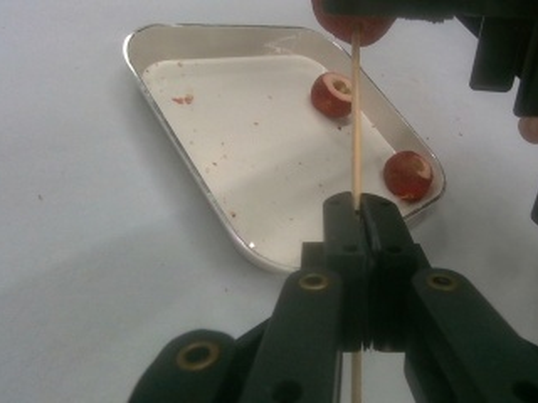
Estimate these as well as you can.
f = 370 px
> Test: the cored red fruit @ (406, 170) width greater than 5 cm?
no
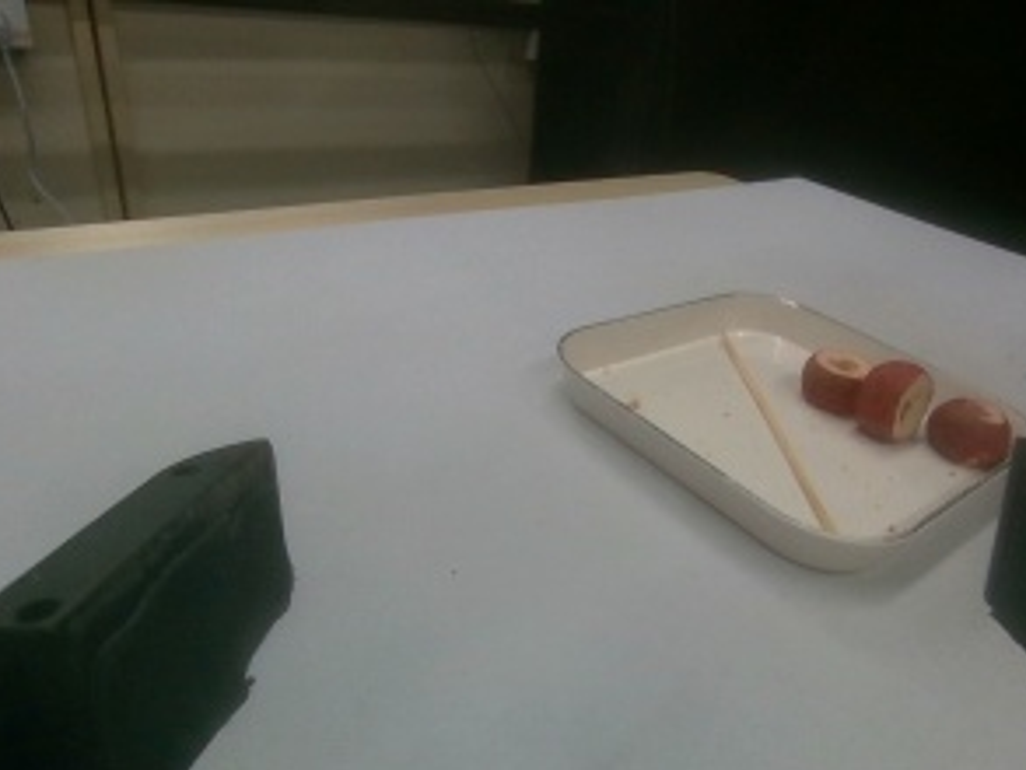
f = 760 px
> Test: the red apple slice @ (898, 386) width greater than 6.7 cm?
no
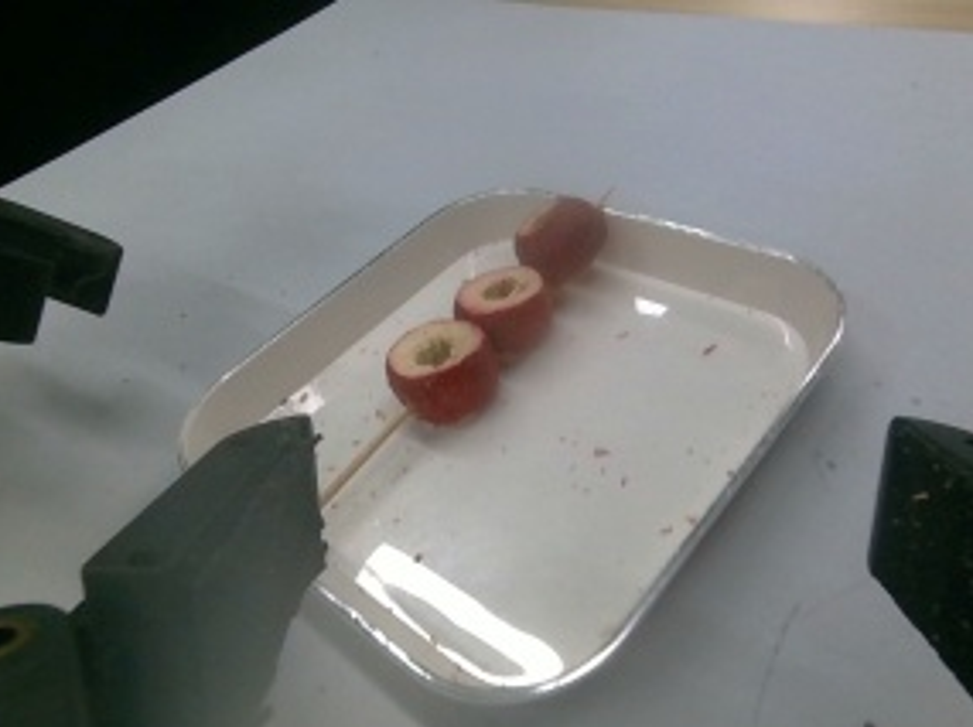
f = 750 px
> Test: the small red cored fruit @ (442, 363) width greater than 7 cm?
no
